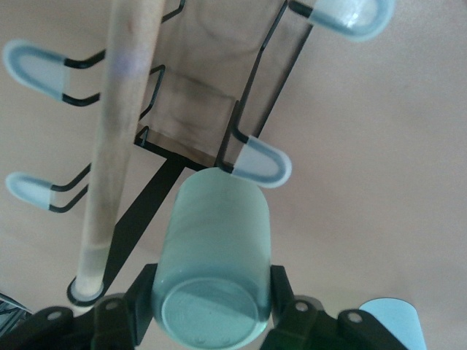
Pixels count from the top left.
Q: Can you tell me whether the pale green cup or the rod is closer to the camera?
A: the rod
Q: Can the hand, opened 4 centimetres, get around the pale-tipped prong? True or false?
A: true
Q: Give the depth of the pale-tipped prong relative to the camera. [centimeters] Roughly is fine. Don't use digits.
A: twelve centimetres
